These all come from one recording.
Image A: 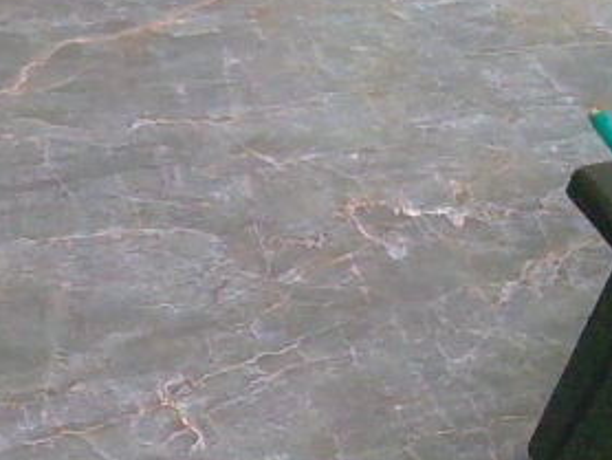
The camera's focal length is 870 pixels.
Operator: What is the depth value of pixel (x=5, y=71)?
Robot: ~31.5cm
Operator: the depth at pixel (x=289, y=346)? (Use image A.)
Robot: ~22.6cm
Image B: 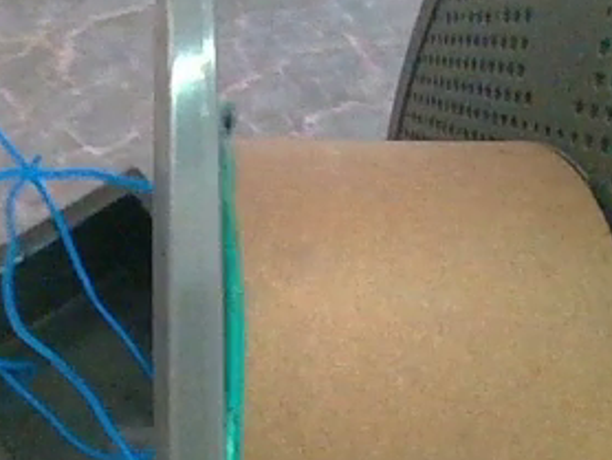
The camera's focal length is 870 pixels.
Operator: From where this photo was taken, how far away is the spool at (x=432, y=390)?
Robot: ~11.2cm
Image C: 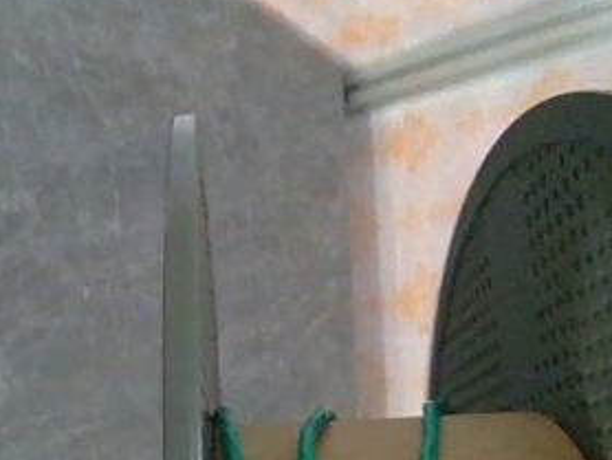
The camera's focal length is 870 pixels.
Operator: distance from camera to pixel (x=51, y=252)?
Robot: ~45.2cm
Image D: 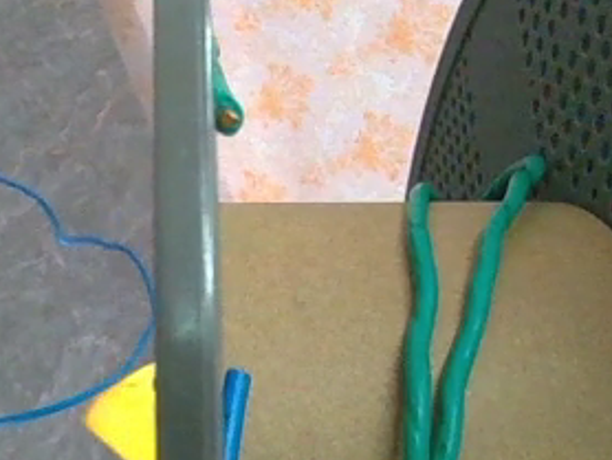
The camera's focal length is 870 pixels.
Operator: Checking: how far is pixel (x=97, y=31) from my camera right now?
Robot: ~72.2cm
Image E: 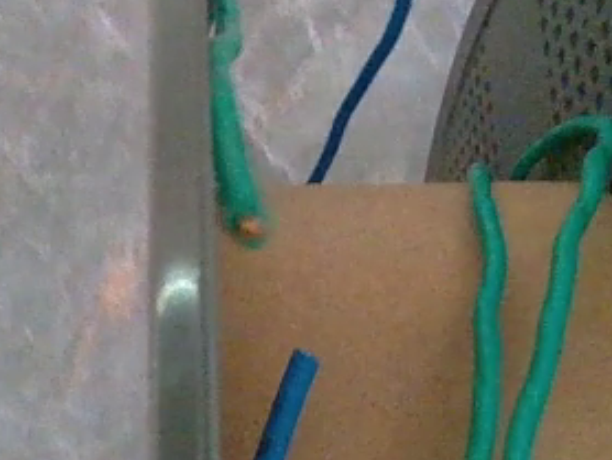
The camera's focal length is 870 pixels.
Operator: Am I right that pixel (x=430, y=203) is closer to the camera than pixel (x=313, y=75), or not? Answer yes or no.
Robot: Yes
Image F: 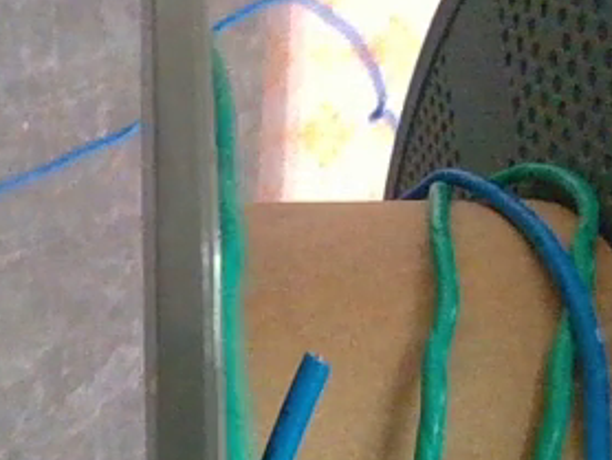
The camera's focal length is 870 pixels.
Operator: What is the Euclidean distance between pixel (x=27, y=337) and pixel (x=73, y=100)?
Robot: ~15.3cm
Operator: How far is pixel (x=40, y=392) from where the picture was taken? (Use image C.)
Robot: ~42.4cm
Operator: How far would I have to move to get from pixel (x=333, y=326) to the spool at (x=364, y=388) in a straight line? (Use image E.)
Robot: ~1.0cm
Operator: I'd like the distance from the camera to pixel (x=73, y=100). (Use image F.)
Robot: ~54.2cm
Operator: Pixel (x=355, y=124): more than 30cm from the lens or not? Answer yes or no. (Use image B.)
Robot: Yes
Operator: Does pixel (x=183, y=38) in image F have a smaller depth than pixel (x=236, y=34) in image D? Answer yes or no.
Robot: Yes
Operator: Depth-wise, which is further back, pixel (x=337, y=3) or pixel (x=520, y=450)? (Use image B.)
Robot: Pixel (x=337, y=3)
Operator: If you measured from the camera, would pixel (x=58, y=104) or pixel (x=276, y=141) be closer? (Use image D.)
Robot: Pixel (x=58, y=104)
